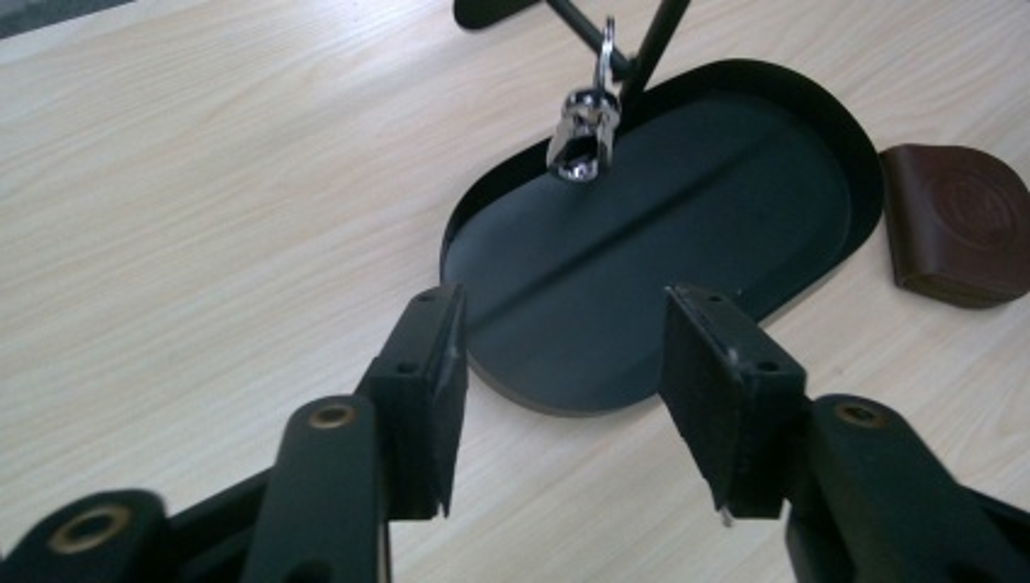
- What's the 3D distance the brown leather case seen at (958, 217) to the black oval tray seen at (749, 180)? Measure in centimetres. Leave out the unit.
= 12.5
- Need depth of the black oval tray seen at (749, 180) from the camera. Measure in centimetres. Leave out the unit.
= 34.8
